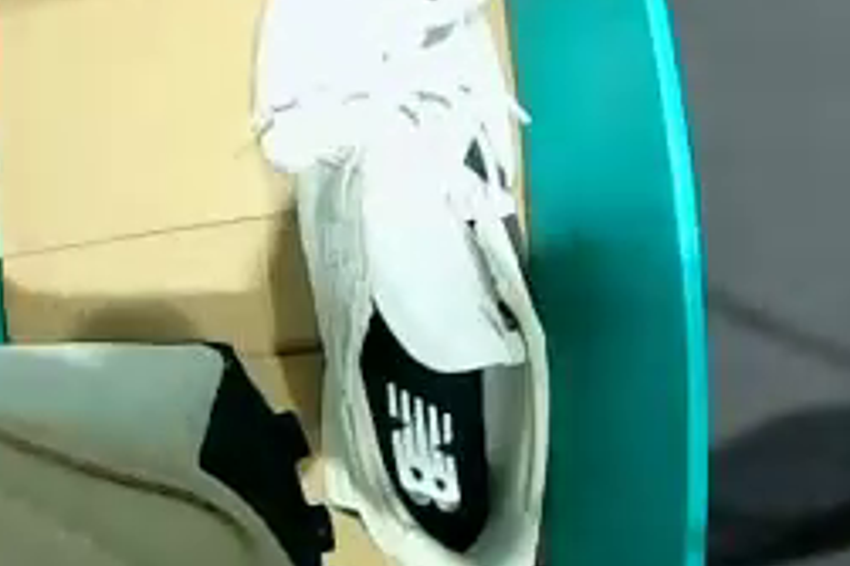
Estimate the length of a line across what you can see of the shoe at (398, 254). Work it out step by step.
Actual span ≈ 8.1 cm
Endpoints: (305, 263), (521, 244)
Span in pixels = √((521 - 305)² + (263 - 244)²) = 217 px
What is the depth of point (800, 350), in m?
0.373
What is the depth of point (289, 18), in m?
0.264
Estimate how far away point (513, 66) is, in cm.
33.3
